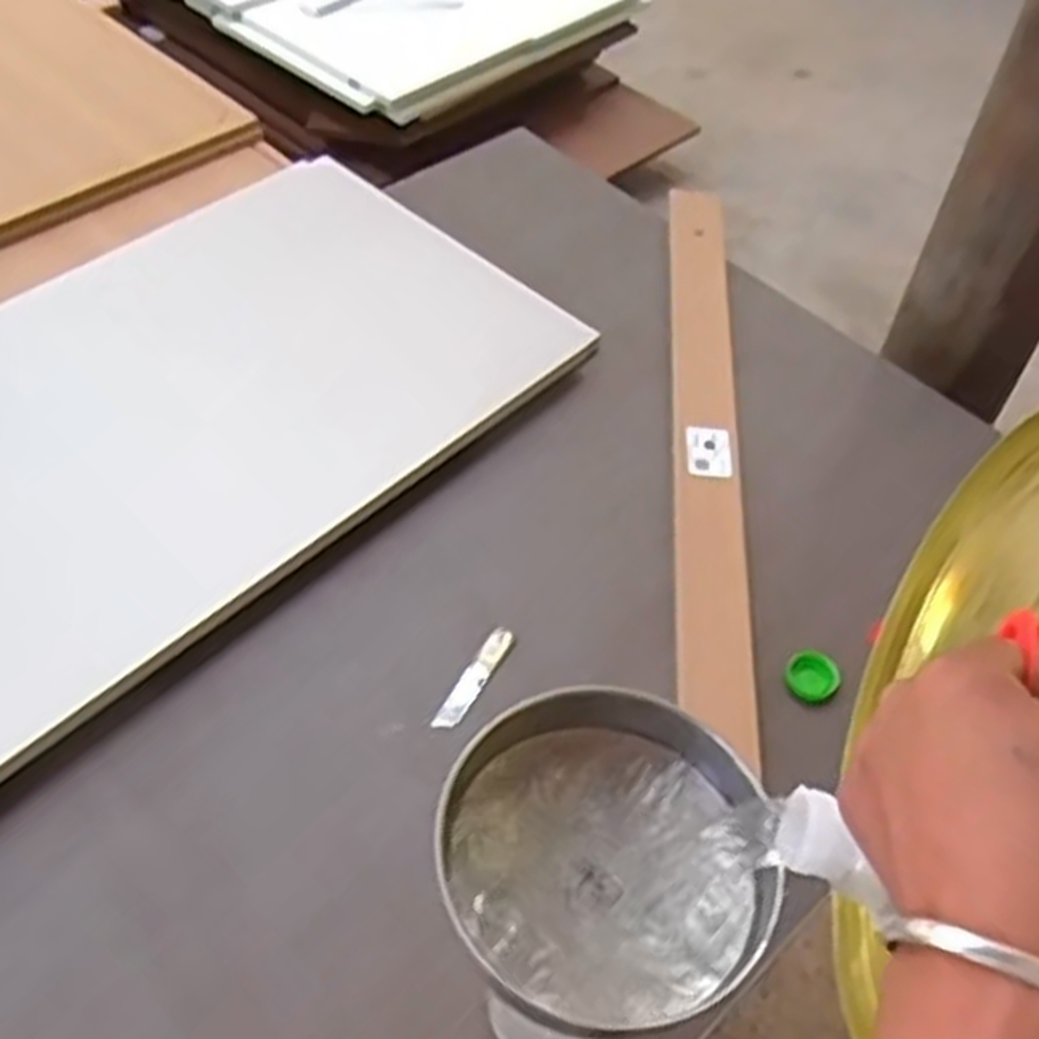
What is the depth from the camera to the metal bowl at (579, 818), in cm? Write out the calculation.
Opposite edges: (435, 873), (785, 873)
Actual size parallel to the image plane ≈ 16.7 cm
Size in pixels = 785 − 435 = 350 px
Focal length ≈ 1100 px
Depth = focal length × actual size / size in pixels = 1100 × 16.7 / 350 = 52.5 cm
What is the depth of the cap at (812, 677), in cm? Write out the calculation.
Opposite edges: (783, 678), (841, 678)
Actual size parallel to the image plane ≈ 4.7 cm
Size in pixels = 841 − 783 = 58 px
Depth = focal length × actual size / size in pixels = 1100 × 4.7 / 58 = 89.1 cm
